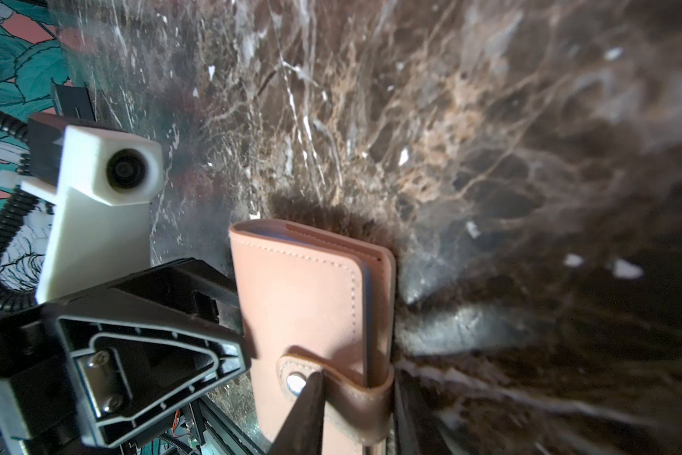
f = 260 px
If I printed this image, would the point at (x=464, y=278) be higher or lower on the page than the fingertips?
Higher.
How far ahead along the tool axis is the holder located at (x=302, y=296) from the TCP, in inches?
Approx. 0.4 inches.
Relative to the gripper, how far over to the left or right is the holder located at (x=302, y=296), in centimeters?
Left by 2.0 centimeters.
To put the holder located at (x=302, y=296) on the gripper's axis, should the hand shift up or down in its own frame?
Up.
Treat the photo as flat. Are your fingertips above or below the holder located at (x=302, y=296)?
Below.
